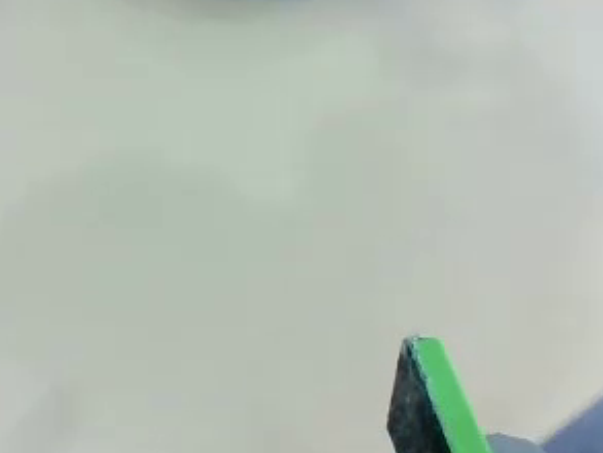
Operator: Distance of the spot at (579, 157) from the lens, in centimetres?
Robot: The depth is 31.6 cm.
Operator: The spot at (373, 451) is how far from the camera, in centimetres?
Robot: 32.9 cm or so.
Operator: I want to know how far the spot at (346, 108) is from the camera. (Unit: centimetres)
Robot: Its depth is about 26.4 cm.
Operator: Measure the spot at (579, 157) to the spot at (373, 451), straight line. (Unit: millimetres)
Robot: 159 mm
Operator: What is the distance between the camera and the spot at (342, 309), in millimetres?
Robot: 294 mm.
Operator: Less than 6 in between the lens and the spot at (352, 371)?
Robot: No
